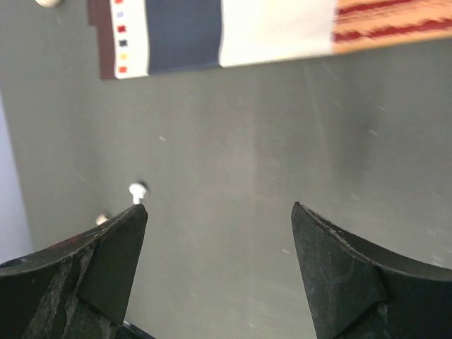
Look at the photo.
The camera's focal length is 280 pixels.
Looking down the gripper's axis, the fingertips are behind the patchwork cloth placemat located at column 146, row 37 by 7.9 inches.
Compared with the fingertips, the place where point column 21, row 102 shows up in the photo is higher.
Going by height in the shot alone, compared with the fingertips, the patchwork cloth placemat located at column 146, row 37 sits higher.
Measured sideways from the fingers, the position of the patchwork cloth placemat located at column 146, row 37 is 3.0 inches left.
